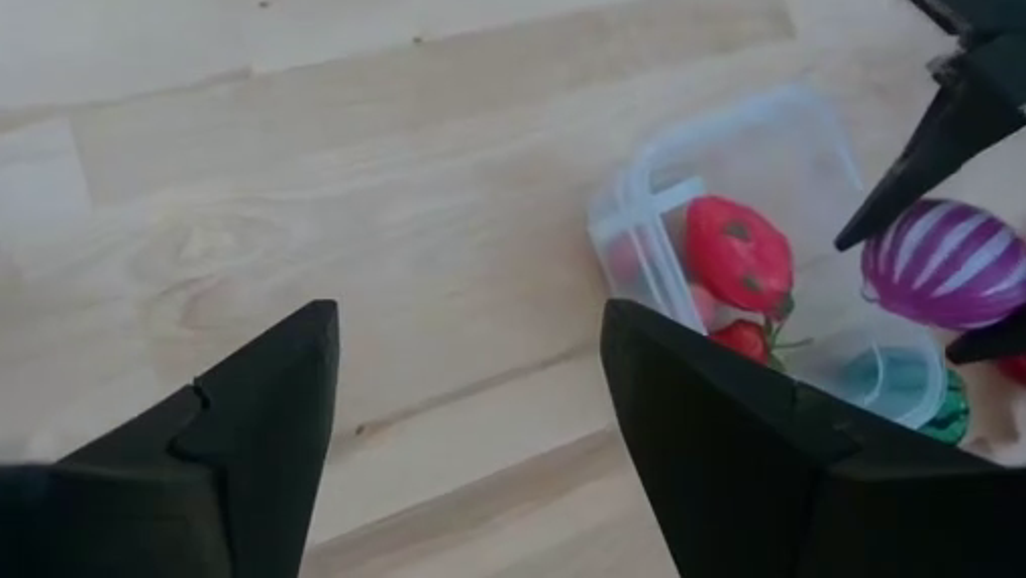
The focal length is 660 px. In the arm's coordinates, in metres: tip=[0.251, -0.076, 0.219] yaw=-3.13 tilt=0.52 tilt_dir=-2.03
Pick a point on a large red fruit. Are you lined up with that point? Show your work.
Large red fruit: pixel (738, 245)
Spot straight below the gripper: (325, 309)
Gap right in the image ≈ 0.210 m
Gap up in the image ≈ 0.032 m
Image right, in the arm's axes = (cos(yaw), sin(yaw)) = (cos(-3.13), sin(-3.13)) = (-1.000, -0.012)
Image up, in the arm's axes = (-sin(yaw), cos(yaw)) = (0.012, -1.000)
Move = gap right × image right + gap up × image up = 0.210 × (-1.000, -0.012) + 0.032 × (0.012, -1.000) = (-0.210, -0.035) m
Goal = tip + move = (0.251, -0.076) + (-0.210, -0.035) = (0.041, -0.111) m
Distance to move = √((-0.210)² + (-0.035)²) = 0.213 m
Lined up (within 0.02 m)? 0.213 ≥ 0.02, so no
